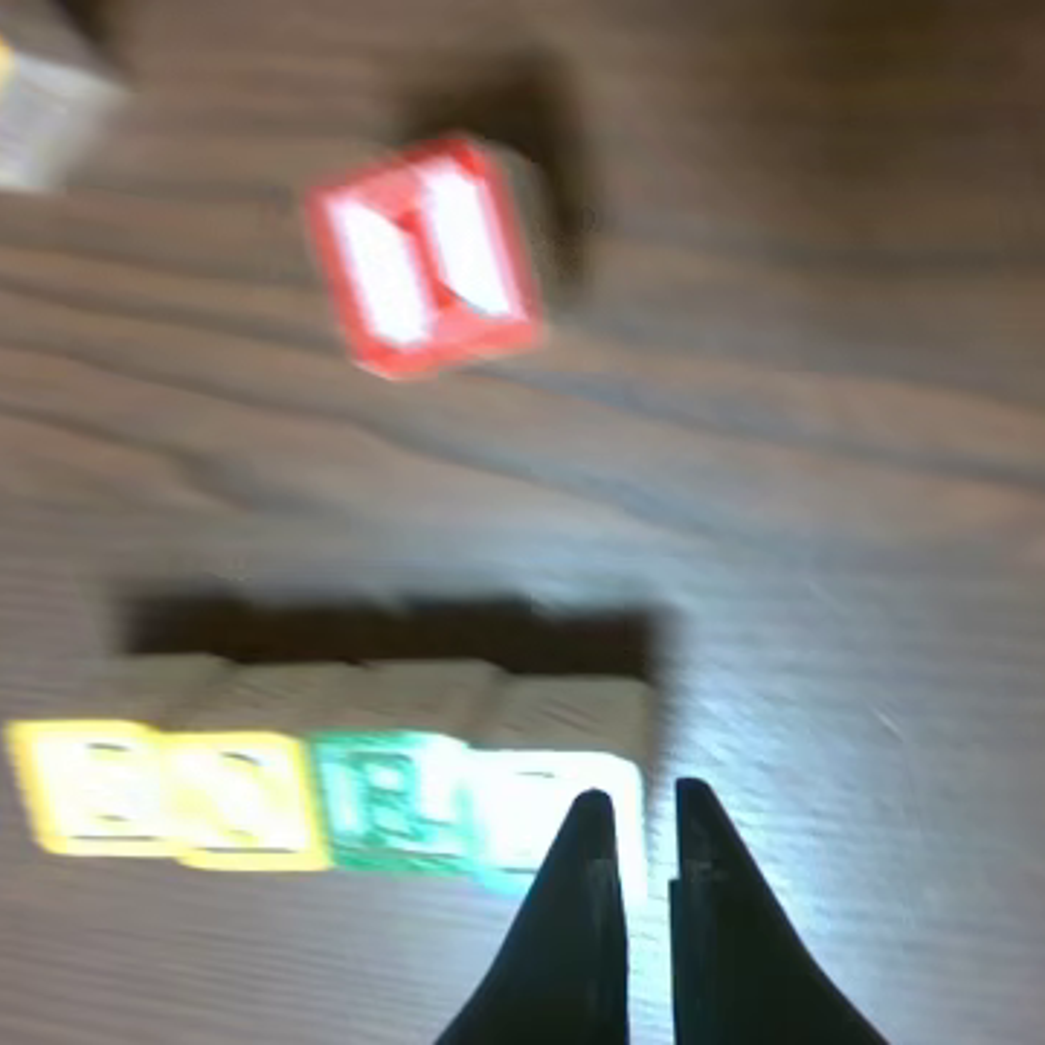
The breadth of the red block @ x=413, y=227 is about 3 centimeters.
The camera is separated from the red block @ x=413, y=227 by 14 centimeters.
